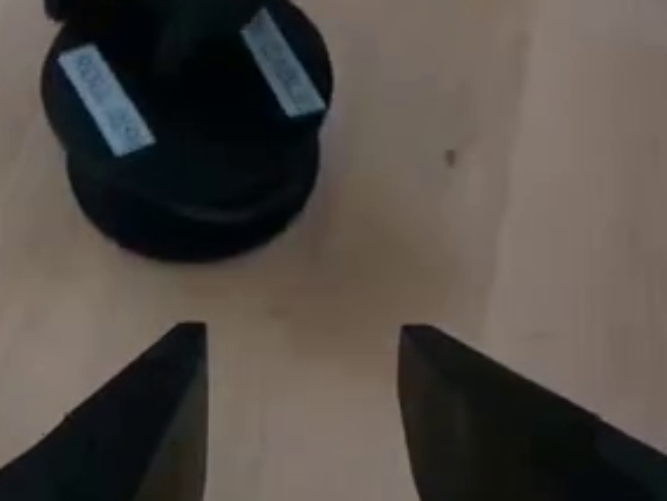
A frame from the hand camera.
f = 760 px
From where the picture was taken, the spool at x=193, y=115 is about 167 mm away.
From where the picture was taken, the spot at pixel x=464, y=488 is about 85 mm away.
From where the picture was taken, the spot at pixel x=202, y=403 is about 92 mm away.
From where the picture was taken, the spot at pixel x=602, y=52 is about 234 mm away.
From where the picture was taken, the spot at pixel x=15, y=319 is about 174 mm away.
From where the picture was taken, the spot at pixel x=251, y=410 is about 172 mm away.
